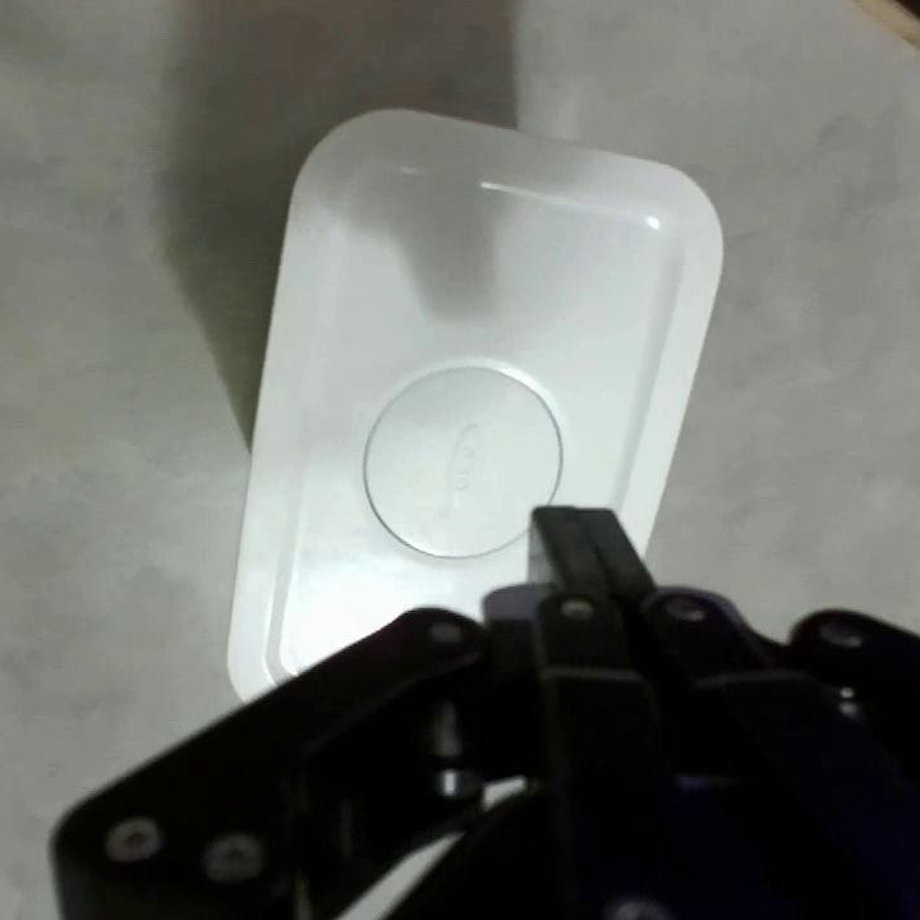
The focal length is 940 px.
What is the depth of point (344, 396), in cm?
22.5
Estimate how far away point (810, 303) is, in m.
0.406
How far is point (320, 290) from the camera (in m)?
0.217
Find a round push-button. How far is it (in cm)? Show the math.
Location: (464, 461)
Edge pixels: (398, 537), (522, 387)
Size in pixels = √((522 − 398)² + (537 − 387)²) = 195 px
Actual size ≈ 4.9 cm
Depth = focal length × actual size / size in pixels = 940 × 4.9 / 195 = 23.6 cm
